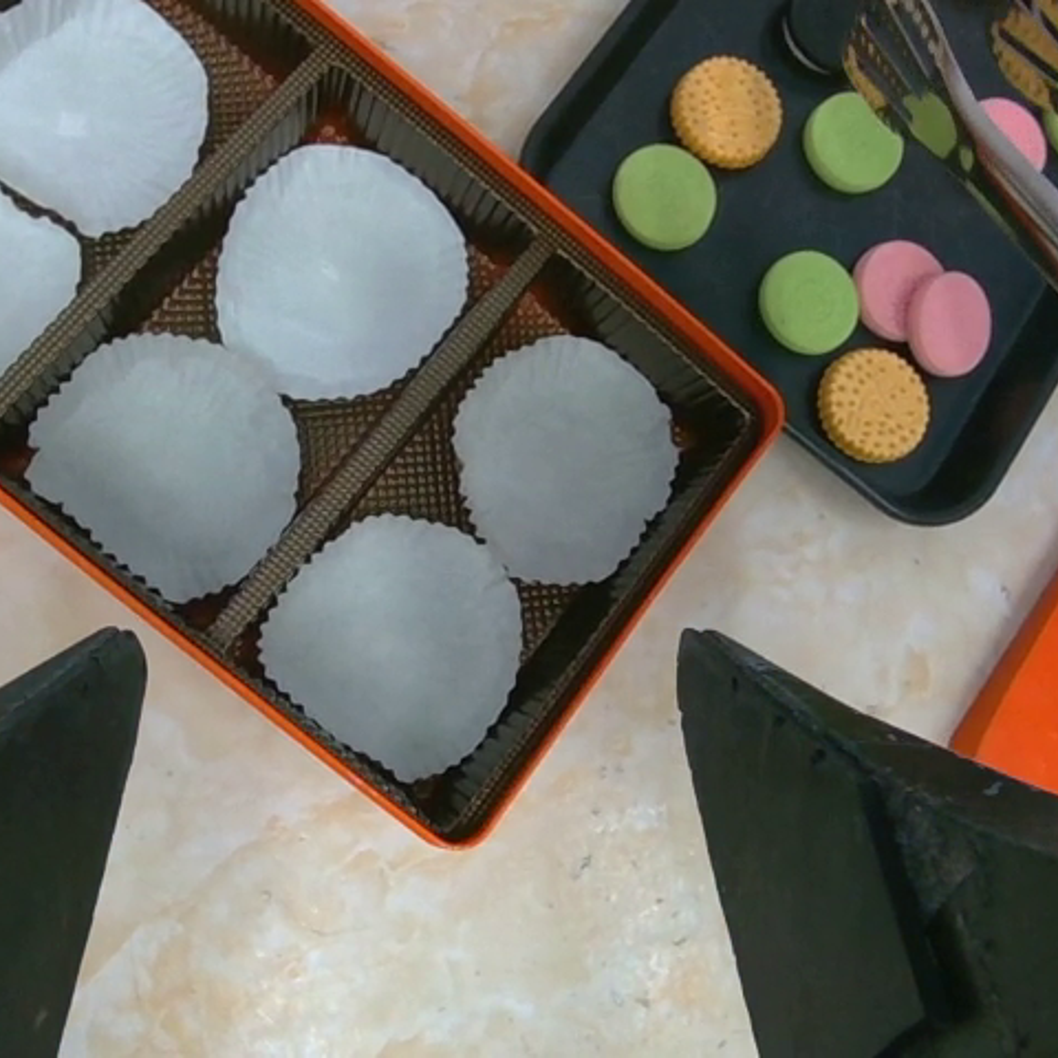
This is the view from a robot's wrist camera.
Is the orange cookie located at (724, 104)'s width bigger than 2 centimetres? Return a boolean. true
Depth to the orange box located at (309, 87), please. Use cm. It's about 34.1 centimetres away.
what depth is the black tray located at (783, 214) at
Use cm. The camera is 41.3 centimetres from the black tray located at (783, 214).
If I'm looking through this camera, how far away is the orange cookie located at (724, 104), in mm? About 403 millimetres.
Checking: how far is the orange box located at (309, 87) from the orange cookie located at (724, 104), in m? About 0.182 metres.
